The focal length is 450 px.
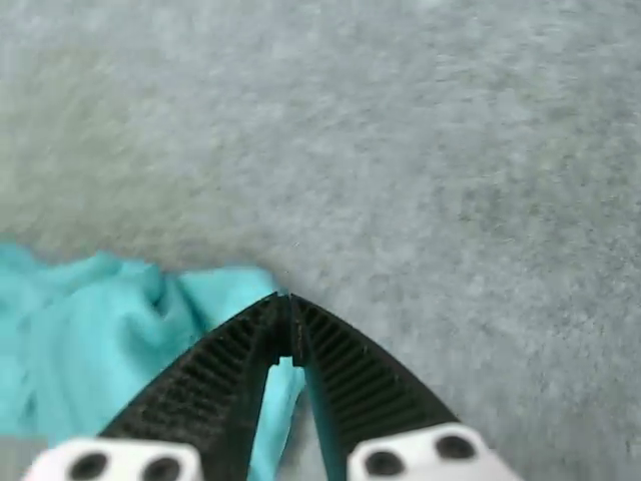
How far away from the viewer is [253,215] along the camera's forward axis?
0.236 m

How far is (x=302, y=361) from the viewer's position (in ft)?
0.378

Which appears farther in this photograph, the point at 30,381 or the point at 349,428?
the point at 30,381

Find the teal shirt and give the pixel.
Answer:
(91,342)

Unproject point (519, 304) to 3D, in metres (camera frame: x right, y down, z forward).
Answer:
(0.102, 0.035, 0.227)

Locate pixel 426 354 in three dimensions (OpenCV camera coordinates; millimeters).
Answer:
(57, 61, 231)

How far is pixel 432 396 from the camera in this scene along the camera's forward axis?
0.090 m

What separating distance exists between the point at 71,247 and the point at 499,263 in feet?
0.727

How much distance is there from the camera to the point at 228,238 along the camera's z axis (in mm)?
237

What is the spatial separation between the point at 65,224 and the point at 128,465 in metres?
0.204

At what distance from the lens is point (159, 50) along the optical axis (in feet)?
0.779

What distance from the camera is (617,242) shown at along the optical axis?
0.730 ft

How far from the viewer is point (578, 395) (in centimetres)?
22.7

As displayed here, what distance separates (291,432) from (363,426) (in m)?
0.170

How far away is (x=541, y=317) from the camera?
22.6cm

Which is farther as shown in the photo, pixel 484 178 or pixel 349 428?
pixel 484 178

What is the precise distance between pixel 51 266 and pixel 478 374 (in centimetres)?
22.9
